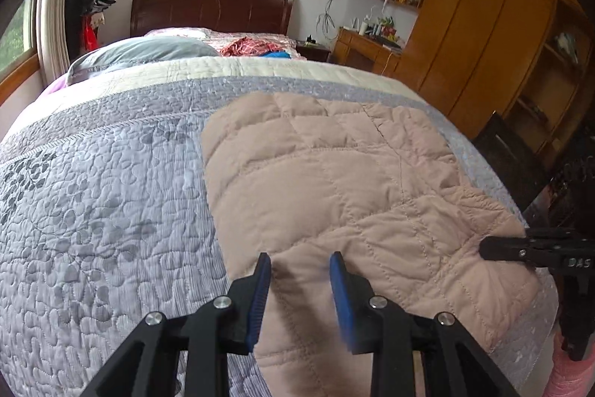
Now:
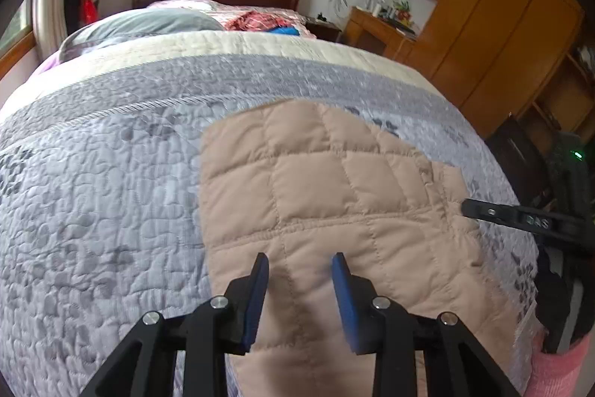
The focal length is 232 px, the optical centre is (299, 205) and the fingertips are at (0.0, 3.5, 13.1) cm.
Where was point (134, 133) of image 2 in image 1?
[154, 138]
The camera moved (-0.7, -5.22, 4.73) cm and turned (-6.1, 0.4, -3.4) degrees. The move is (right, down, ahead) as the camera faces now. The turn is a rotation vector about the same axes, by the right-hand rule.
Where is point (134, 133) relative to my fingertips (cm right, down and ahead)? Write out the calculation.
Same point in image 1: (154, 138)
Lens distortion: large, but it mostly cancels out here
With the camera's turn undone = (154, 138) rotated by (6.1, -0.4, 3.4) degrees = (151, 101)
Disparity in y = 101 - 133 = -32 px
Pixels from centre = 101 - 205 = -104 px
Depth = (focal length × move down - pixels from centre × move ahead) / disparity = (232 × (-5.22) - (-104) × 4.73) / (-32) = (-1211.04 - (-491.92)) / (-32) = -719.12 / (-32) = 22.5 cm
Right of the camera ≈ -20.7 cm
Down from the camera ≈ -8.9 cm
Offset = (right, down, depth) - fingertips = (-20.7, -8.9, 22.5) - (0.0, 3.5, 13.1) = (-20.7, -12.4, 9.4) cm
Would closing now pinch that exact spot? no
